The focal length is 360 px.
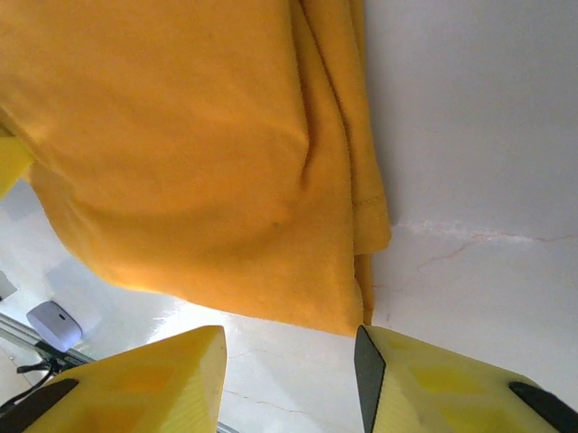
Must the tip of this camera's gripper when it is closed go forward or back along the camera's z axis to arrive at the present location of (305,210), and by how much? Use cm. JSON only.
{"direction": "forward", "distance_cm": 4.6}

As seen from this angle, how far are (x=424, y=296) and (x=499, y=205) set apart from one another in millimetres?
54

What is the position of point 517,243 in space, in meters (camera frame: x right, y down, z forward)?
(0.082, 0.010, 0.126)

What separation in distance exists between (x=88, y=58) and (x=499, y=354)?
0.718 feet

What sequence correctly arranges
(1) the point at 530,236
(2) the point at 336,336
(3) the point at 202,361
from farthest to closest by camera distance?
(2) the point at 336,336 > (1) the point at 530,236 > (3) the point at 202,361

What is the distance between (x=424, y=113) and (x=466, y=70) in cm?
1.7

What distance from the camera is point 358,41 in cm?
11.4

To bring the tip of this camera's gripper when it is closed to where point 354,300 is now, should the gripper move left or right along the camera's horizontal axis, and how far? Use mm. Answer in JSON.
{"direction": "right", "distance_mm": 26}

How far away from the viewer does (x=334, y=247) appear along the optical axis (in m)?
0.138

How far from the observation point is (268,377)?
259mm

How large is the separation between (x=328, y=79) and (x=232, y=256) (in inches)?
3.36

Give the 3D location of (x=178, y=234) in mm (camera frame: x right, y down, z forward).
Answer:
(-53, 9, 173)

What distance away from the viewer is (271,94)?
0.395ft

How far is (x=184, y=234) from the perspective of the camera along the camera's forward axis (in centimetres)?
17.1

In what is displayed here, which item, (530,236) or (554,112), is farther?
(530,236)

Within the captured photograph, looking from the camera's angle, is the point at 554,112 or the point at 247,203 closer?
the point at 554,112

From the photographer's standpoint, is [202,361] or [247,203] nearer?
[202,361]

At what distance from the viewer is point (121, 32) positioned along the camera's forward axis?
13.6 cm

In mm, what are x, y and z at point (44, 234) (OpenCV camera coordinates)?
(-215, 16, 312)

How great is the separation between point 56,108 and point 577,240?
0.221 meters

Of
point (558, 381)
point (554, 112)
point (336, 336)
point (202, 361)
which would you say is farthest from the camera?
point (336, 336)

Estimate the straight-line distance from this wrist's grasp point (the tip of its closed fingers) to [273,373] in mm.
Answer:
179

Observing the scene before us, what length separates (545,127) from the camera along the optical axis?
0.343 feet

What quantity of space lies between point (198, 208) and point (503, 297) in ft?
0.441

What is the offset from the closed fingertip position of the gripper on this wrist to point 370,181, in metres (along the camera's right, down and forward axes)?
(0.030, -0.047, 0.038)

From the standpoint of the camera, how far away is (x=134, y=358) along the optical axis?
72 mm

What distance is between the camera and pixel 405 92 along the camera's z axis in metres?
0.118
